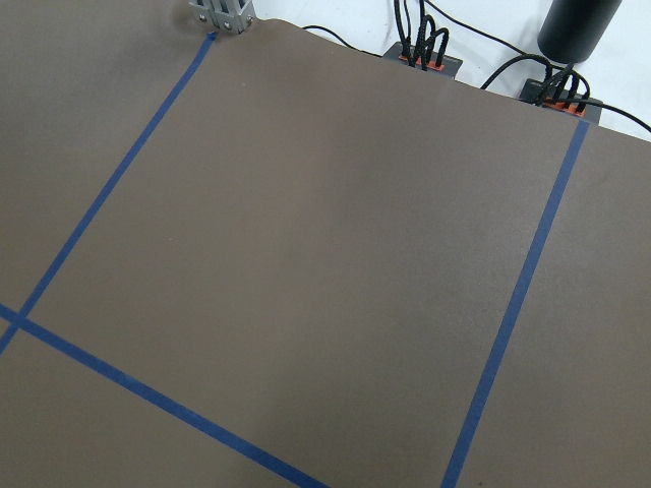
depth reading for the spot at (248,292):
418 mm.
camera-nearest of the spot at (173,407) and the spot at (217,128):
The spot at (173,407).
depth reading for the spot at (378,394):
377 mm.
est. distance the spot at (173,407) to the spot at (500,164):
363 mm.
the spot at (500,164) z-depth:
442 mm.
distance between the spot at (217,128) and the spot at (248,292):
181 mm.
